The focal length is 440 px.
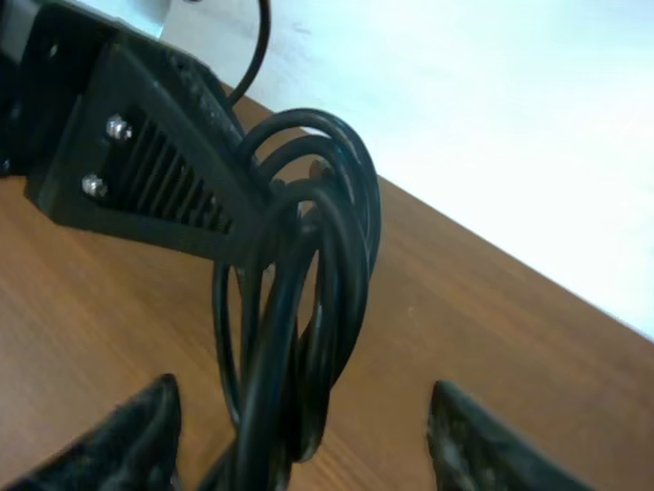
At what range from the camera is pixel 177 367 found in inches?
18.60

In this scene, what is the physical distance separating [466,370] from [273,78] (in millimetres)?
586

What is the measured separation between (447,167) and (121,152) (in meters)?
0.58

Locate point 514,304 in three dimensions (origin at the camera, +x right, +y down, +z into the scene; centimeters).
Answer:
(25.2, 8.0, 60.6)

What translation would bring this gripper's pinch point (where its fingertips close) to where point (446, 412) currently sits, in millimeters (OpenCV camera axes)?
(27, -3, -10)

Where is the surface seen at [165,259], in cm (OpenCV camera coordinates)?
(-21.0, 1.9, 56.7)

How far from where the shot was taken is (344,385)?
19.26 inches

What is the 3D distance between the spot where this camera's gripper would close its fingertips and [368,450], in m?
0.39

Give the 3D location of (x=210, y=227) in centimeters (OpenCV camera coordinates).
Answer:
(-3.8, -0.6, 14.1)

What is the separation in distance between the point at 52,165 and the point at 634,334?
2.276ft

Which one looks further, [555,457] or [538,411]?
[538,411]

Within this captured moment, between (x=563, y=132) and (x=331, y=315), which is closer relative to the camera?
(x=331, y=315)

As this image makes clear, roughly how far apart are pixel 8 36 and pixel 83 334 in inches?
17.34

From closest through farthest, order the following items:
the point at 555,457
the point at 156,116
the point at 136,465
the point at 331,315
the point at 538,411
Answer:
1. the point at 136,465
2. the point at 331,315
3. the point at 156,116
4. the point at 555,457
5. the point at 538,411

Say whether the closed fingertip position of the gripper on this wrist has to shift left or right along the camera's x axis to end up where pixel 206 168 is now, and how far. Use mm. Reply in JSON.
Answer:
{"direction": "left", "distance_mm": 33}

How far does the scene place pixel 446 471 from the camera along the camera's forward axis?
0.282 feet

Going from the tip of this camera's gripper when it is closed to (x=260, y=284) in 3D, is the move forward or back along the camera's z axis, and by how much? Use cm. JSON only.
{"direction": "forward", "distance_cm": 4.5}

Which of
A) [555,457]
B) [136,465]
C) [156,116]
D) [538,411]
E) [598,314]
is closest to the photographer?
[136,465]

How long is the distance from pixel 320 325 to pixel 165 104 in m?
0.08

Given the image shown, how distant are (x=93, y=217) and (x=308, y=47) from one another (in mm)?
651

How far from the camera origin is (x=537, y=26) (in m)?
0.50

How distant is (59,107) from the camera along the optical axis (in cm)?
13.4

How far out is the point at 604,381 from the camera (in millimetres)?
546

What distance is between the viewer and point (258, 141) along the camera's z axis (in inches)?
5.73

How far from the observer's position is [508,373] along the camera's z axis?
0.53 meters

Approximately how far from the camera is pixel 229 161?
137 mm
